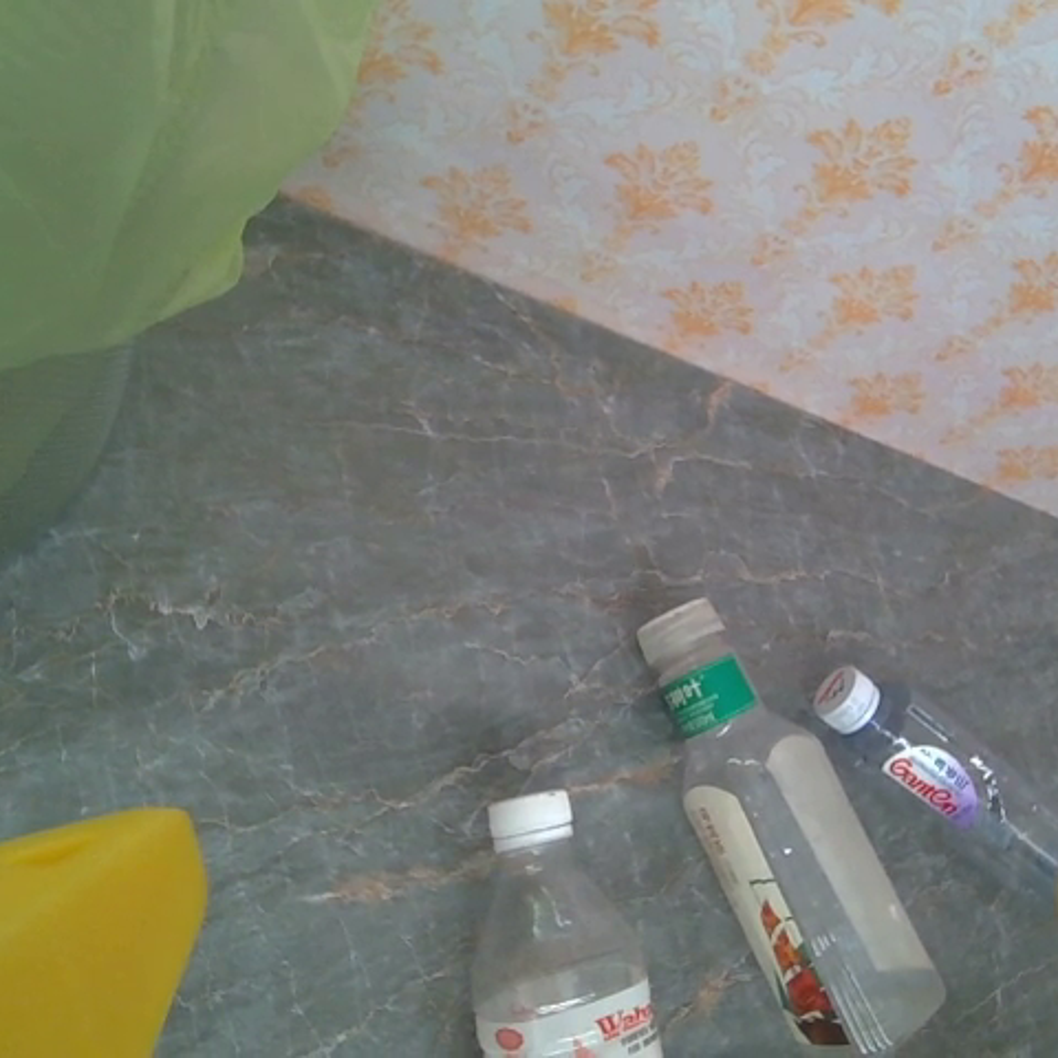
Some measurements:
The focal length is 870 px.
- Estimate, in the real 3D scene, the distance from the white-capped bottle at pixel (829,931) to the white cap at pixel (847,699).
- about 11.9 cm
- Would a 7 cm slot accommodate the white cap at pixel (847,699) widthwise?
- yes
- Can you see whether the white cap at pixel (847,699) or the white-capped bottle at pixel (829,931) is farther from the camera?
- the white cap
